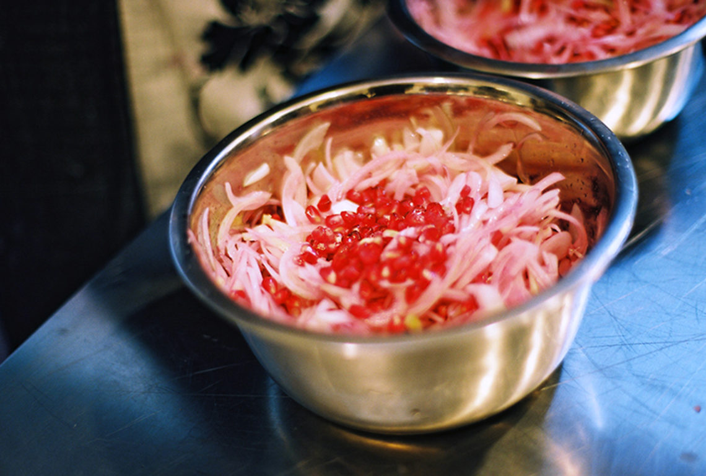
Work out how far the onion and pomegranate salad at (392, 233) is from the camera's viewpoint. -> about 0.558 m
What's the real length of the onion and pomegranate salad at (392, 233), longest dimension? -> about 0.229 m
